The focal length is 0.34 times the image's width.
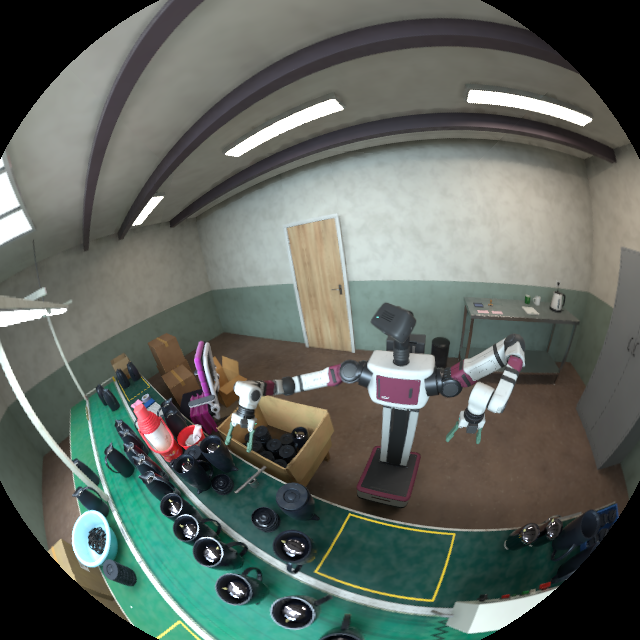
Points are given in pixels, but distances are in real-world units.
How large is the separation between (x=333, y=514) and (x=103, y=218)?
154.41 inches

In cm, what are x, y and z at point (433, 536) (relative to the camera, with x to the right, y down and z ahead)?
(45.2, 86.3, 45.7)

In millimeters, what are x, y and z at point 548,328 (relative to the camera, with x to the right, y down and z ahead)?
(3096, 115, 1739)

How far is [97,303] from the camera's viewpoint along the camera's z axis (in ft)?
7.65

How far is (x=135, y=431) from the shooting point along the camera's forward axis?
114.8cm

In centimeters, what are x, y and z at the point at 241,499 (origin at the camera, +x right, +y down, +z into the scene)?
(-38.7, 88.6, 75.5)

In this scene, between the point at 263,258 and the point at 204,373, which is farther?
the point at 263,258

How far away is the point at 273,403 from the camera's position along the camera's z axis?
1683mm

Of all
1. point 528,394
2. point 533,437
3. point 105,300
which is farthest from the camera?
point 105,300

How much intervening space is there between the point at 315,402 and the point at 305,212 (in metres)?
2.56

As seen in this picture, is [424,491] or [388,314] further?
[424,491]

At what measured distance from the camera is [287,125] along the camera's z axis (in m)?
1.28

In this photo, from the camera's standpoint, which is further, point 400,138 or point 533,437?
point 400,138

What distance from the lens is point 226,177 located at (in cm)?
232.6

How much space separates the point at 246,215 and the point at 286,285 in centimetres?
147.5

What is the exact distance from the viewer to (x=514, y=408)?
59.45 inches

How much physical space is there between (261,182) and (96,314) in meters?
3.71

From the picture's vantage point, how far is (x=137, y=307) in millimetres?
3085

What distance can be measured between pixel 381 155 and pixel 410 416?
2.77 metres

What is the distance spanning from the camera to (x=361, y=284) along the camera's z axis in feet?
9.57

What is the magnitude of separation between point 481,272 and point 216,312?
5.27 metres

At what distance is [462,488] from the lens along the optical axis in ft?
3.42

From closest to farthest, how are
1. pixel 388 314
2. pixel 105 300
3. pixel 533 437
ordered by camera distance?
pixel 388 314 < pixel 533 437 < pixel 105 300
